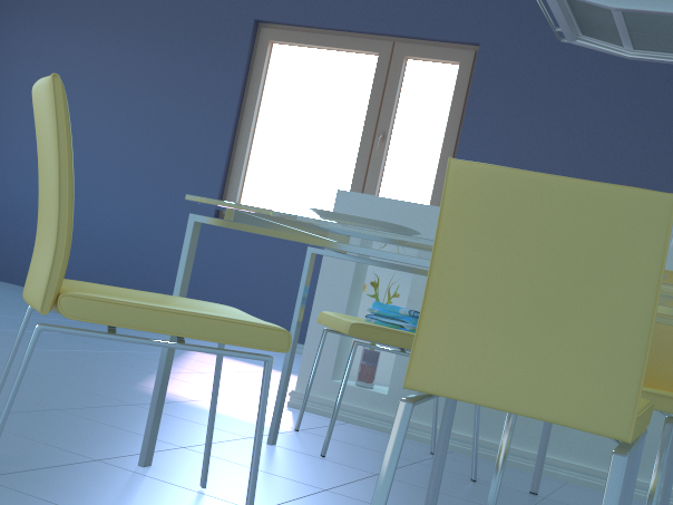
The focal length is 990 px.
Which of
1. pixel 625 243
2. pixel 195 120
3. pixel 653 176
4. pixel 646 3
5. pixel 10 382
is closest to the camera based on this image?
pixel 625 243

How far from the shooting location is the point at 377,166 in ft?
19.4

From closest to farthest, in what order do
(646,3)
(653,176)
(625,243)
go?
(625,243)
(646,3)
(653,176)

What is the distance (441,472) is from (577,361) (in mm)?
554

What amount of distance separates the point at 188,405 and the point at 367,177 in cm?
307

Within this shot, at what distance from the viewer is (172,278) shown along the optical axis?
632 centimetres

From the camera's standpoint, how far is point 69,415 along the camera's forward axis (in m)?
2.51

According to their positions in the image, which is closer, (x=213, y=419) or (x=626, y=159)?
(x=213, y=419)

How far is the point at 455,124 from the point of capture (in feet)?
18.9

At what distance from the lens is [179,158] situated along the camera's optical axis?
639 cm

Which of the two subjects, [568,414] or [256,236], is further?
[256,236]

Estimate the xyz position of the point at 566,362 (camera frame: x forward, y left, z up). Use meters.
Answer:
(1.48, -0.35, -0.17)

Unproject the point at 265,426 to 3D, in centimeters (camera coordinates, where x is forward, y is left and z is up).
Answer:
(298, 22, -53)

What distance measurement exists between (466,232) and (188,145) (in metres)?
5.02

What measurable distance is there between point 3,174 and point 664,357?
5.41 m

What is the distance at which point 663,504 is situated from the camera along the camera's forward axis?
2609 mm

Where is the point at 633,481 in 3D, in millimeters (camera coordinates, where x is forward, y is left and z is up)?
(1803, -550, -423)

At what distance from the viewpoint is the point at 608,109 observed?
5405 millimetres

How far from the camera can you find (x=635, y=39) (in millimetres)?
3650

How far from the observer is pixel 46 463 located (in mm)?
1961

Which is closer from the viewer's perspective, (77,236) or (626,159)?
(626,159)

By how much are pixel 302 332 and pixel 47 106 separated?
4433mm

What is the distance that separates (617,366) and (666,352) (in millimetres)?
1242
